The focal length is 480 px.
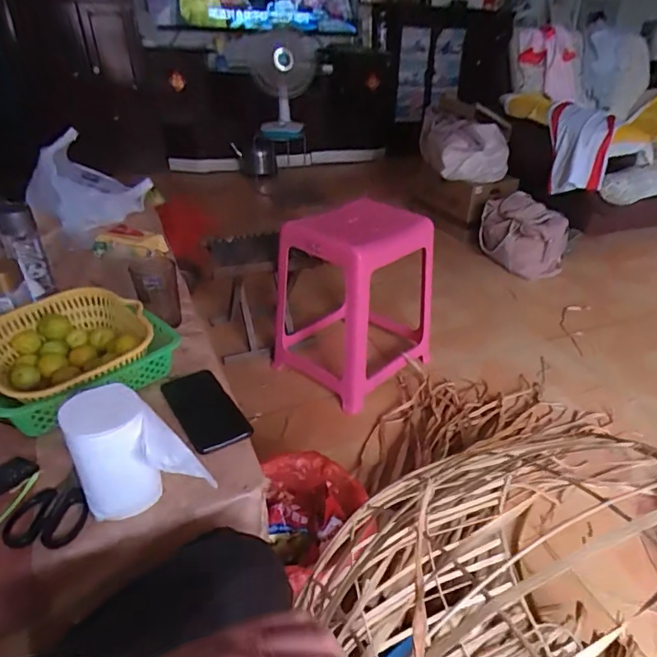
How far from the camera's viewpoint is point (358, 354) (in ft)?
4.183

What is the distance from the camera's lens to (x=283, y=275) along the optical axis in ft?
4.399

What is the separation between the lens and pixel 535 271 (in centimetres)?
195.2

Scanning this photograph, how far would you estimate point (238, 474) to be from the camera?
0.589 metres

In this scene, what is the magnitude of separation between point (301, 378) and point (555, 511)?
0.735 metres

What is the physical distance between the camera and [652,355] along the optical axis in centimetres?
148.9

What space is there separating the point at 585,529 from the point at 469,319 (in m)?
0.872

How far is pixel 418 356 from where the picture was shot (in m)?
1.435

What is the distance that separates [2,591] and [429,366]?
1133 mm

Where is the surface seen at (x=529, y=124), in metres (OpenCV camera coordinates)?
(0.851, -0.856, 2.046)

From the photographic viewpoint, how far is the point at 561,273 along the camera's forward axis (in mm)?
1942

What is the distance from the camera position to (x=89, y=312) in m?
0.766

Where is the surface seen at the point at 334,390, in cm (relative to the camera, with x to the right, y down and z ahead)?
(1.7, 17.4, 133.3)

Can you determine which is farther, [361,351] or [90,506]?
[361,351]

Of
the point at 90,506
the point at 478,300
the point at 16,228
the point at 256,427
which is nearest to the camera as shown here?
the point at 90,506

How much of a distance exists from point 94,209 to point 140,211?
110 millimetres

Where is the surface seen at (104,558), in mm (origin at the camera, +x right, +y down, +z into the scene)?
(-236, 244, 515)

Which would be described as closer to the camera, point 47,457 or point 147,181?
point 47,457

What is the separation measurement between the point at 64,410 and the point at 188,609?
22.5 cm

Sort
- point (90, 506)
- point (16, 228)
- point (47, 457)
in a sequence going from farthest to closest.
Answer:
point (16, 228) > point (47, 457) > point (90, 506)

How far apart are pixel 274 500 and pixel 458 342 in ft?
2.965

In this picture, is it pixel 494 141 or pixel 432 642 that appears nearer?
pixel 432 642

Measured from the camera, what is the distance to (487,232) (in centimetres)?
206.6
